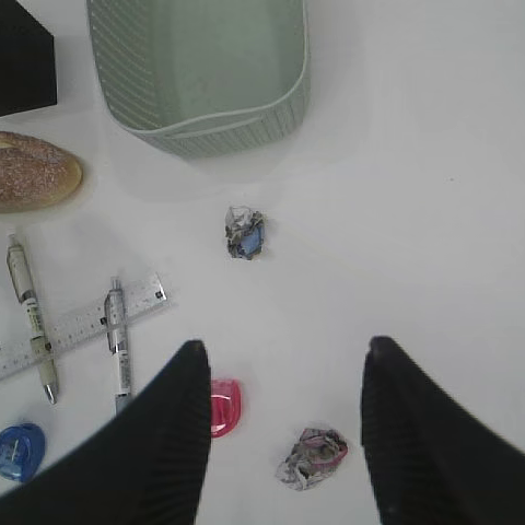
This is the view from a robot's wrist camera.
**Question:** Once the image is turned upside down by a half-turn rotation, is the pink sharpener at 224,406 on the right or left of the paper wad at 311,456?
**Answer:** Right.

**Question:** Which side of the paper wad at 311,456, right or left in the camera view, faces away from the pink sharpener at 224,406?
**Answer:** Right.

